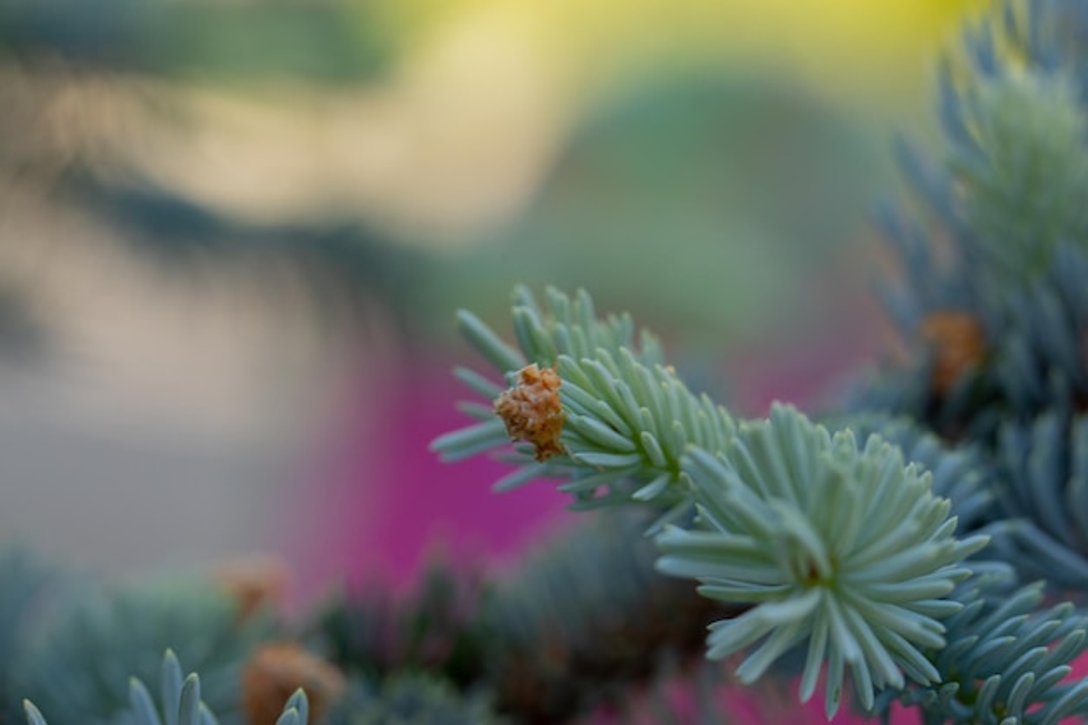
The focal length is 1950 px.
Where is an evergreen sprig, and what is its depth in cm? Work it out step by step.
Position in the image: (821, 553)
Edges: (689, 452), (942, 644)
Size in pixels = sqrt((942 - 689)^2 + (644 - 452)^2) = 318 px
Actual size: about 3.6 cm
Distance = focal length * actual size / size in pixels = 1950 * 3.6 / 318 = 22.1 cm
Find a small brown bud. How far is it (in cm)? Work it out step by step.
Position in the image: (534, 411)
Edges: (529, 365), (543, 459)
Size in pixels = sqrt((543 - 529)^2 + (459 - 365)^2) = 95 px
Actual size: about 1.1 cm
Distance = focal length * actual size / size in pixels = 1950 * 1.1 / 95 = 22.6 cm
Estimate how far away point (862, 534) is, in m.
0.218
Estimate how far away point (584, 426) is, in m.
0.236
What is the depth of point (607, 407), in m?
0.236
